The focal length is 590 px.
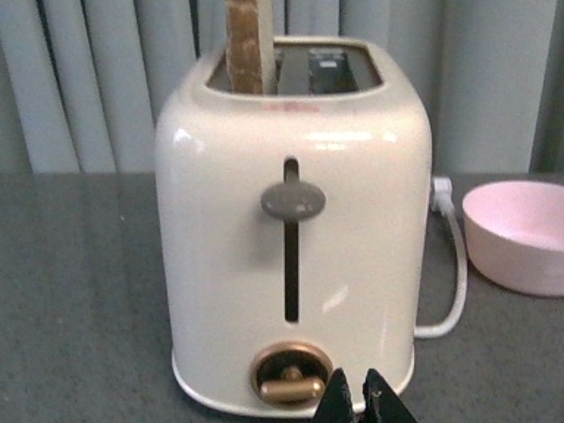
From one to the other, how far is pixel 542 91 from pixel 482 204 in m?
0.21

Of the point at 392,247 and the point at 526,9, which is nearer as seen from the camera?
the point at 392,247

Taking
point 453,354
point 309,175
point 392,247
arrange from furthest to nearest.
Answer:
point 453,354 > point 392,247 > point 309,175

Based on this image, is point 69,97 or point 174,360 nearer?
point 174,360

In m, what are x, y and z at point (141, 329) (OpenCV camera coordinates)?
(-0.092, 0.077, 0.379)

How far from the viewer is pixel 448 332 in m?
0.37

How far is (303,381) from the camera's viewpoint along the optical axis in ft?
0.87

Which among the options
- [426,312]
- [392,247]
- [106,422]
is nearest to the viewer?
[392,247]

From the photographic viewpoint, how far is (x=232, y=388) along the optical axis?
0.28 metres

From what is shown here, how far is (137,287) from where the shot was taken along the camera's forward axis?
42.6 centimetres

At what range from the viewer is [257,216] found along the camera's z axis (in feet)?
0.79

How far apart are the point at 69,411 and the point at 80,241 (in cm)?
20.6

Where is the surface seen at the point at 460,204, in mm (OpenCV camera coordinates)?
(169, -6, 554)

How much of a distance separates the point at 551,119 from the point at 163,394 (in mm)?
511

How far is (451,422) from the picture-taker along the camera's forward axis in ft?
0.99

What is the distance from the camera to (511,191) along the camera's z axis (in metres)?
0.48

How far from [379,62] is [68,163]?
0.41 meters

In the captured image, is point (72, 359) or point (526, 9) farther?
point (526, 9)

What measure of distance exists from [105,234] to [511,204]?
344mm

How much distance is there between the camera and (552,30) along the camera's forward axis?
57.8cm

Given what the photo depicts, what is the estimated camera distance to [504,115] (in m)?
0.60

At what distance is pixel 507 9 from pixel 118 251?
40.7 cm

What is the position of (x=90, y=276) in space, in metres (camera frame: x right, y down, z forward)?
(-0.144, 0.050, 0.441)
